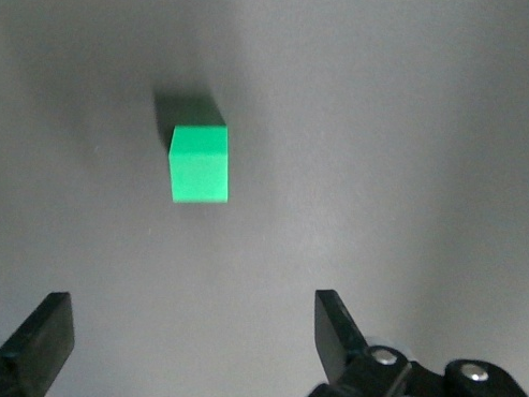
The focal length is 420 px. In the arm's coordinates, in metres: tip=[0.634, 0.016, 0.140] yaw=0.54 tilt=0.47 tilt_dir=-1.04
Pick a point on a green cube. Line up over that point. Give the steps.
Green cube: at (199, 162)
Where the gripper would land: (203, 170)
Error right in the image ≈ -0.003 m
Error up in the image ≈ 0.005 m
Image right, in the arm's axes = (cos(yaw), sin(yaw)) = (cos(0.54), sin(0.54)) = (0.858, 0.514)
Image up, in the arm's axes = (-sin(yaw), cos(yaw)) = (-0.514, 0.858)
Move = error right × image right + error up × image up = -0.003 × (0.858, 0.514) + 0.005 × (-0.514, 0.858) = (-0.005, 0.003) m
New position = tip + move = (0.634, 0.016) + (-0.005, 0.003) = (0.629, 0.019) m
Length of the move = √((-0.005)² + 0.003²) = 0.006 m
Lined up to begin with (within 0.02 m)? 0.006 < 0.02, so yes
